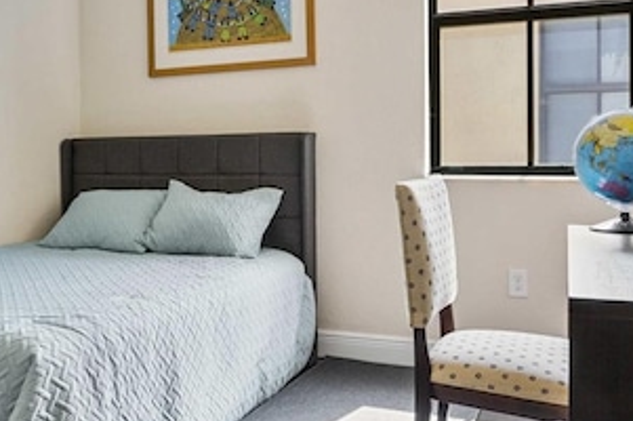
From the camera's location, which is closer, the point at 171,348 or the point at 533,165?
the point at 171,348

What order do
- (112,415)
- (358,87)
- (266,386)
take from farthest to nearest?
(358,87)
(266,386)
(112,415)

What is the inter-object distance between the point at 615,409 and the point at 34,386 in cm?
121

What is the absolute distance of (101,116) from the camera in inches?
152

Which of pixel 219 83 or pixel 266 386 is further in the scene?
pixel 219 83

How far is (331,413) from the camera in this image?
280 cm

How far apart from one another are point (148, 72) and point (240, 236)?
1.19 m

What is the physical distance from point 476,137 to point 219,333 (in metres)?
1.56

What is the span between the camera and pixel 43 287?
92.0 inches

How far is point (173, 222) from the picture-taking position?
319cm

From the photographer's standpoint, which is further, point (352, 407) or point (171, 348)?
point (352, 407)

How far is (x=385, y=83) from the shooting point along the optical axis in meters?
3.35

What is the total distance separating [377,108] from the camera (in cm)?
337

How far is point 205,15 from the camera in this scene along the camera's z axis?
11.8 ft

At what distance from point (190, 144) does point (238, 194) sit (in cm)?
42

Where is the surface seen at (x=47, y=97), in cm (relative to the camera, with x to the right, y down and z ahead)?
(-141, -59, 363)

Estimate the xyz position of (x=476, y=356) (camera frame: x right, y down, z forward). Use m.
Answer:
(0.40, 0.38, 1.98)

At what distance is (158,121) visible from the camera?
374 centimetres

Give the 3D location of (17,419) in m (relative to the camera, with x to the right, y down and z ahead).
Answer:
(-0.70, 0.49, 1.64)

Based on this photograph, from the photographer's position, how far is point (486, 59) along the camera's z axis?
3329mm

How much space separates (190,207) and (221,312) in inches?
32.2

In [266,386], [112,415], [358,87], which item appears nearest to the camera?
[112,415]

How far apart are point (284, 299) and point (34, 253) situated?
1.11 m
